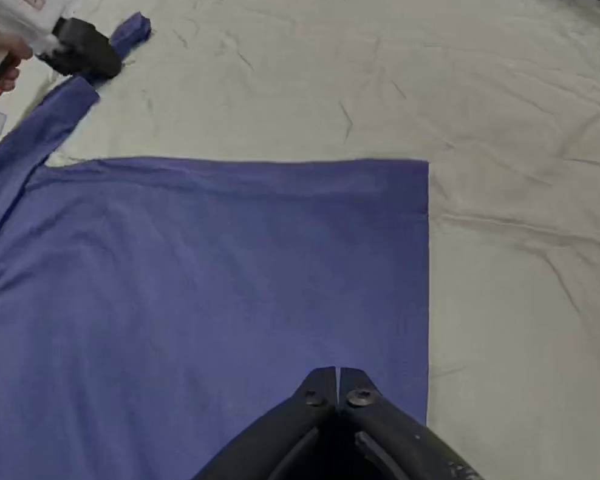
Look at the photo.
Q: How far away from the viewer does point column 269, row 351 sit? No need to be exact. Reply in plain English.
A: Point column 269, row 351 sits 175 mm from the camera.
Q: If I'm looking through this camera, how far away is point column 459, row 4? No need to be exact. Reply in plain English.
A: The scene depth at point column 459, row 4 is 388 mm.
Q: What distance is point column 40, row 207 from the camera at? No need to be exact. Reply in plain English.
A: The range from the camera to point column 40, row 207 is 260 mm.
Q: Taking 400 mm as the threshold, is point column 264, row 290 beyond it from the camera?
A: no
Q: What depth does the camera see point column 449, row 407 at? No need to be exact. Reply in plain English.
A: The distance between the lens and point column 449, row 407 is 145 mm.
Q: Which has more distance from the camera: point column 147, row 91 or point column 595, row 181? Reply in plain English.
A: Seen from the camera, of point column 595, row 181 and point column 147, row 91 the further one is point column 147, row 91.
